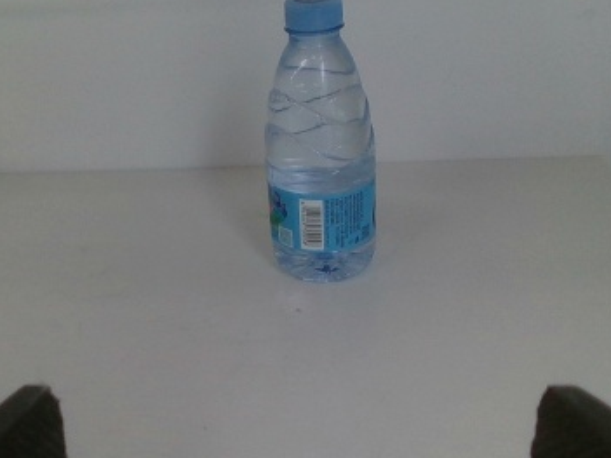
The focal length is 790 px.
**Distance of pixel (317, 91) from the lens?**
17.4 in.

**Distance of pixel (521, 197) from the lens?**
23.4 in.

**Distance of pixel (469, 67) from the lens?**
24.3 in.

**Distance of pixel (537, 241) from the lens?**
21.0 in.

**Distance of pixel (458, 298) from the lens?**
18.6 in.

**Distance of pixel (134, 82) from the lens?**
24.6 in.

